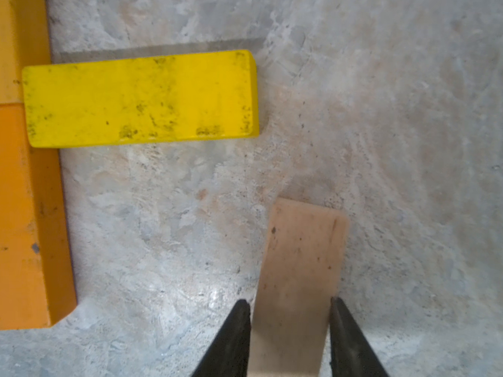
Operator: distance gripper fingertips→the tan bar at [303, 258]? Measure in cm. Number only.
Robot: 1.8
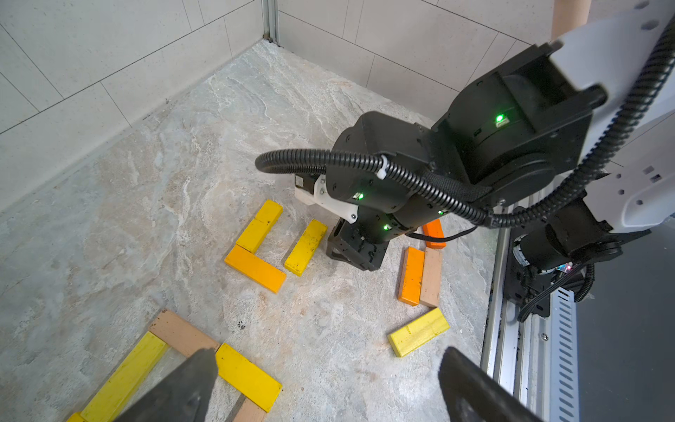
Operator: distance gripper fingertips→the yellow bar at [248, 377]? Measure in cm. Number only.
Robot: 24.4
